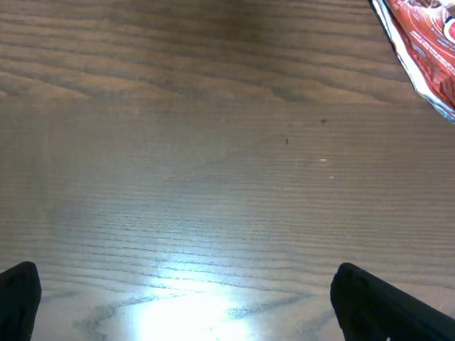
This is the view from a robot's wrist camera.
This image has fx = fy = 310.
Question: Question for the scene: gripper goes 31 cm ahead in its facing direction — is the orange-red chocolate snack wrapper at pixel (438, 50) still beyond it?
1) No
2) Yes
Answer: 1

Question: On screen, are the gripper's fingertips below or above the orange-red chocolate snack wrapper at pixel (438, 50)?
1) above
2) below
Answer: 2

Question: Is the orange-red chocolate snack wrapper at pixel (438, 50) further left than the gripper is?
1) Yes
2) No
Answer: 2

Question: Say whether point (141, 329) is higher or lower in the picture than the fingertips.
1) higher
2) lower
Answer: 2

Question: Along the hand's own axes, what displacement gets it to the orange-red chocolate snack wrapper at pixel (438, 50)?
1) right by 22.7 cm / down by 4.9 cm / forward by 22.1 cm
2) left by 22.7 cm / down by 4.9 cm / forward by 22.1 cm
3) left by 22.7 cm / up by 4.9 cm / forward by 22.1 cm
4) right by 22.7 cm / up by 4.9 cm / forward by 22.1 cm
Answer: 4

